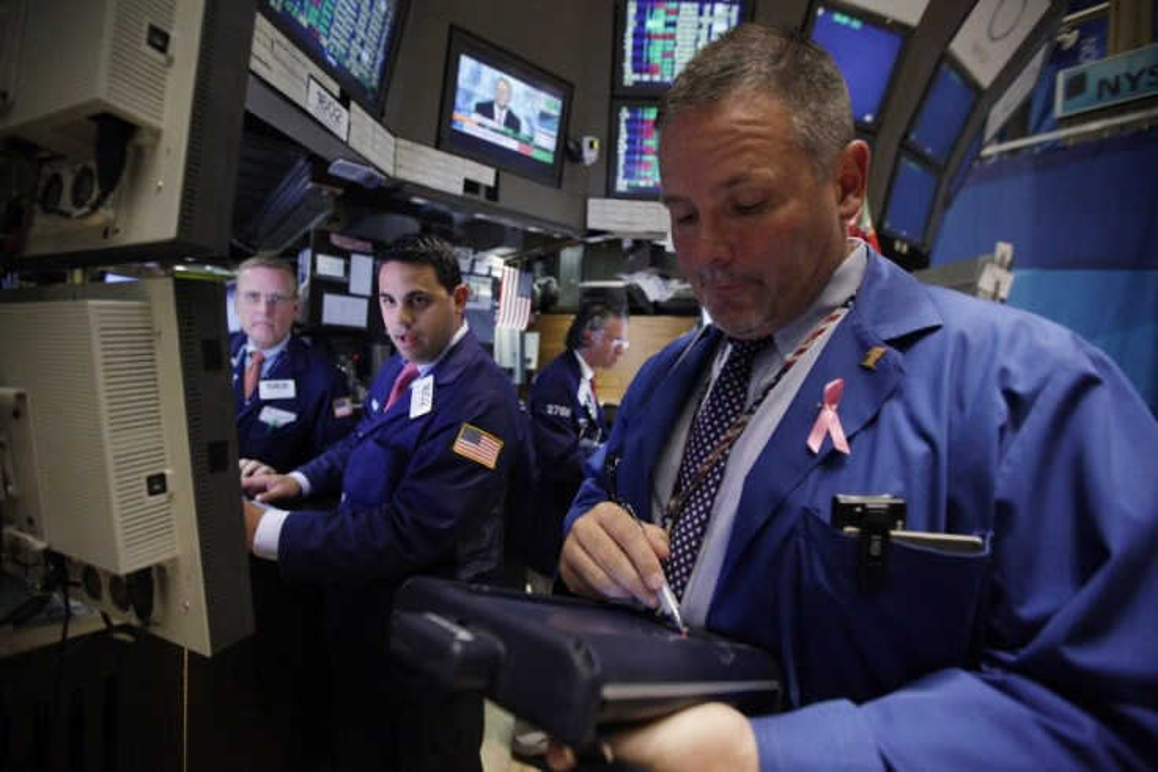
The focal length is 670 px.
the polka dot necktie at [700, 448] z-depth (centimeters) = 68.9
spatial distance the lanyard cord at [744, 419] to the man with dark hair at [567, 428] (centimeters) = 140.8
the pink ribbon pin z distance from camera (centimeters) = 56.7
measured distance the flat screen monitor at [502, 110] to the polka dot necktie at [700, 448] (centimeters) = 148.4
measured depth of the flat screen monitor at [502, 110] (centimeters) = 186.9
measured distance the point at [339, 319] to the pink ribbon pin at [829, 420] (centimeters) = 155.9
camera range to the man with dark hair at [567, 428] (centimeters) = 203.6
